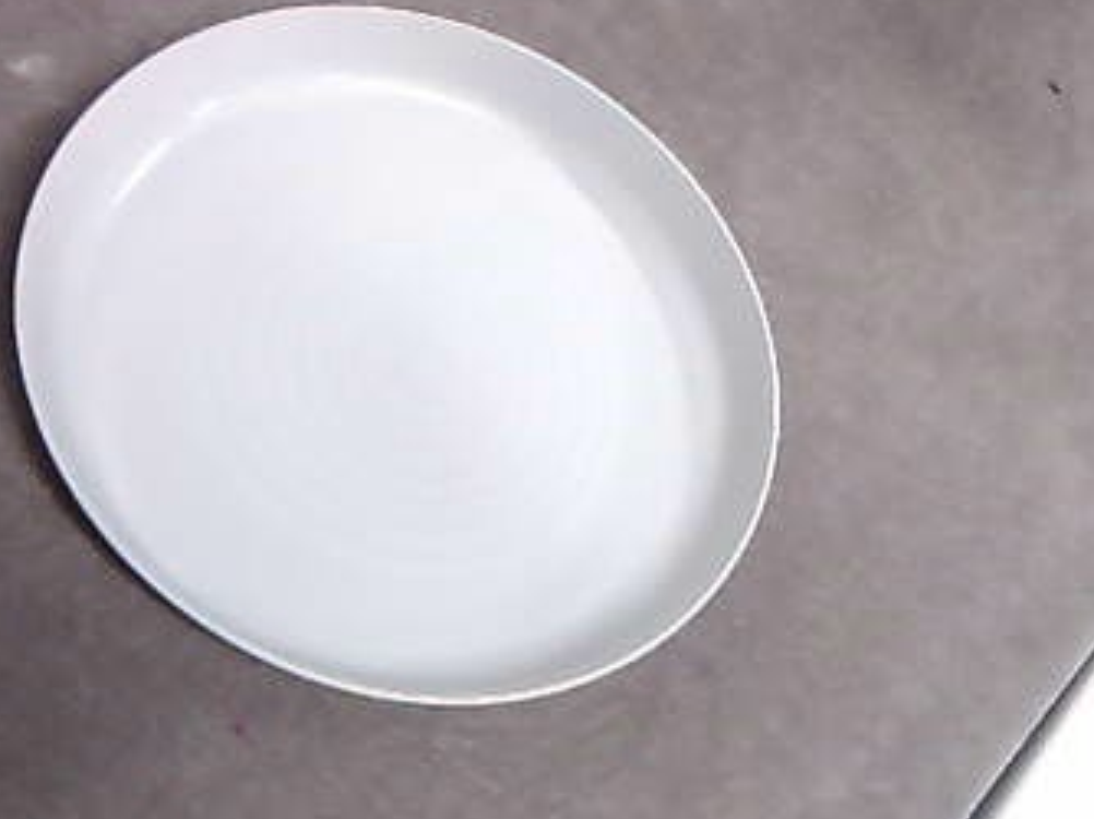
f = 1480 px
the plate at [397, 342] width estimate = 187 mm
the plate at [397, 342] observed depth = 376 mm
